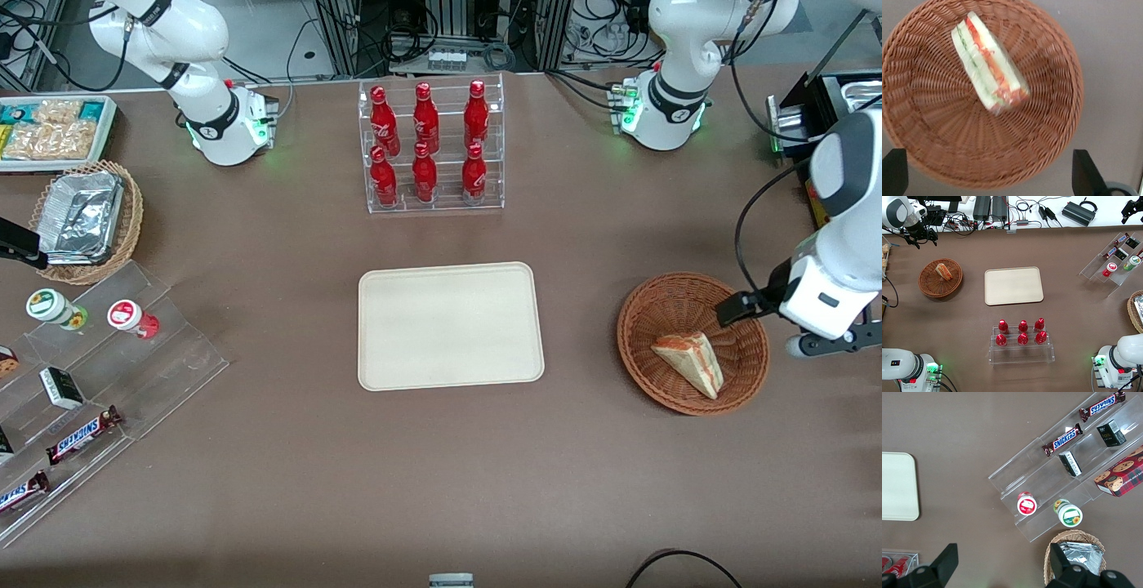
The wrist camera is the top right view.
From this vantage point, how far off is the sandwich near (989, 70) in centimeters? Leave out the unit.
33.0
How wide must the gripper open to fit around the sandwich near (989, 70) in centimeters? Leave out the unit.
5.4
